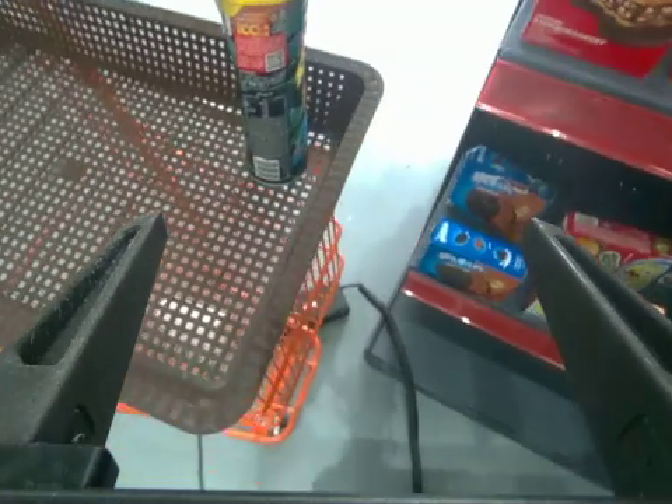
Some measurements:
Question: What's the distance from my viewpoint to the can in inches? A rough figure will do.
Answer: 13

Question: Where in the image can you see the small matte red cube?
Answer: not in the image

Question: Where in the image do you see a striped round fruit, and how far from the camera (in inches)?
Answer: striped round fruit not visible

